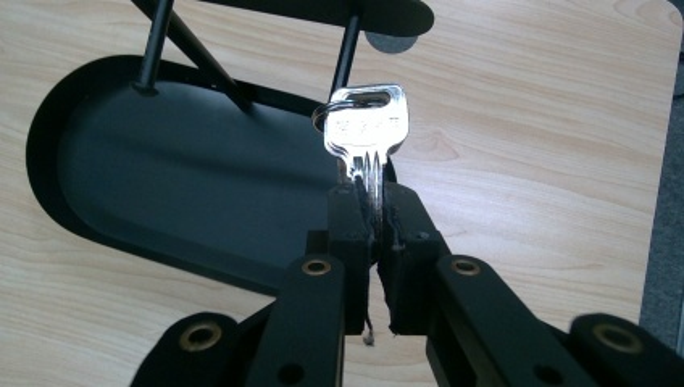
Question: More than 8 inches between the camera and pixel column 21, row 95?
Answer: Yes.

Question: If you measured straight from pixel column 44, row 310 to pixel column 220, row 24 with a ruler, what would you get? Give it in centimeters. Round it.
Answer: Straight line: 28 centimeters.

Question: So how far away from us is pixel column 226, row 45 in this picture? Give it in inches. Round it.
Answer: I'd estimate 12 inches.

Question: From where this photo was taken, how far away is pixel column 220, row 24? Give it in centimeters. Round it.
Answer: It's 31 centimeters away.

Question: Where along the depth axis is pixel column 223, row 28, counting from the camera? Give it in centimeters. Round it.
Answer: Approximately 31 centimeters.

